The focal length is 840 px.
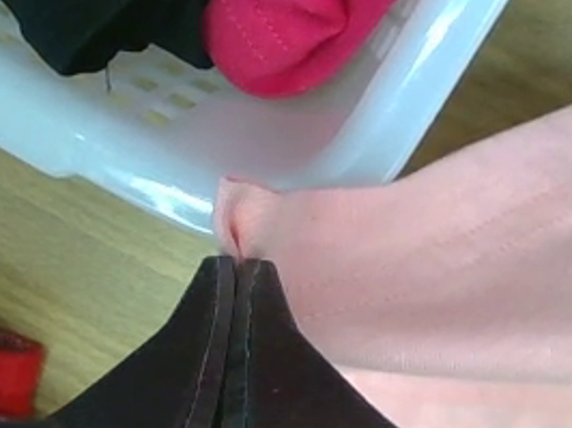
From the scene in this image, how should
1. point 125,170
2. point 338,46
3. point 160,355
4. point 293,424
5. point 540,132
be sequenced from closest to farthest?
point 293,424 < point 160,355 < point 125,170 < point 338,46 < point 540,132

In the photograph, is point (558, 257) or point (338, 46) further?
point (558, 257)

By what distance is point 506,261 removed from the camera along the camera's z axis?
0.257 m

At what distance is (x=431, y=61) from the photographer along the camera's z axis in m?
0.161

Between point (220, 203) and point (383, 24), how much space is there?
55mm

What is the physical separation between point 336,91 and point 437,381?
0.120m

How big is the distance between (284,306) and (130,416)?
0.042 m

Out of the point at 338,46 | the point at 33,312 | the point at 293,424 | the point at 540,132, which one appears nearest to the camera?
the point at 293,424

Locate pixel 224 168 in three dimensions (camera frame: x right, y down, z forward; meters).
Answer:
(-0.013, -0.010, 0.180)

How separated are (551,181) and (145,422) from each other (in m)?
0.204

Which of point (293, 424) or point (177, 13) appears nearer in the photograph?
point (293, 424)

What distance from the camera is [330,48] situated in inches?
7.96

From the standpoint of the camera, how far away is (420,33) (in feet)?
0.526

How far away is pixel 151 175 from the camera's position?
0.179 m

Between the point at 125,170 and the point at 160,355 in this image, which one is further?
the point at 125,170

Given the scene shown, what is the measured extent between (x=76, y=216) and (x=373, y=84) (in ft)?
0.545

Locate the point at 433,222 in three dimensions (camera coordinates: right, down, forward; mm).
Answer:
(45, 2, 258)

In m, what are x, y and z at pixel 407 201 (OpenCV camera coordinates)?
(0.037, -0.004, 0.257)

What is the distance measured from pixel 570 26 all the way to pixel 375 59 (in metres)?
0.101

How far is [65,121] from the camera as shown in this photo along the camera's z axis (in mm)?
181

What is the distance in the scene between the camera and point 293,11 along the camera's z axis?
0.196 m

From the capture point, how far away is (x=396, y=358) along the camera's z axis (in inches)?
10.49

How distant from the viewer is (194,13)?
0.200m
